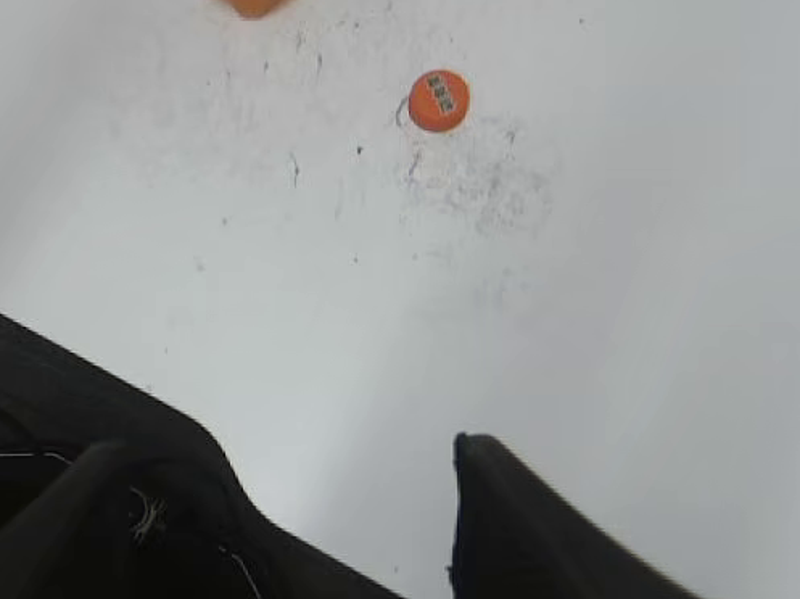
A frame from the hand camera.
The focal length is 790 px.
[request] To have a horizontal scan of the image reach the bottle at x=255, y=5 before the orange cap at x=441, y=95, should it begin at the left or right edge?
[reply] left
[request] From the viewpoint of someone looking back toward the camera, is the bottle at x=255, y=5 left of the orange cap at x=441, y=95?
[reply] no
